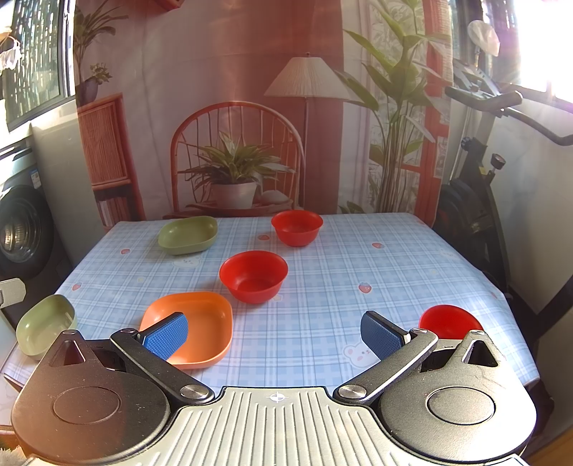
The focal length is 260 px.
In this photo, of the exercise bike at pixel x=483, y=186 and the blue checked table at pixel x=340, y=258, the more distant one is the exercise bike.
